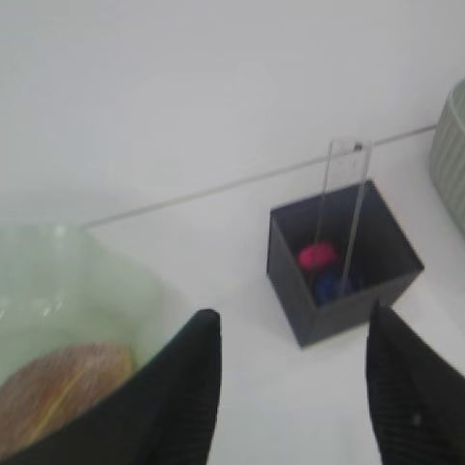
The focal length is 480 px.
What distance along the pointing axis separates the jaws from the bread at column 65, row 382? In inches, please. Approx. 4.9 in.
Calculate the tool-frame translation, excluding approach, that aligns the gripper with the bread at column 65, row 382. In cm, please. 13.2 cm to the left, 11.8 cm down.
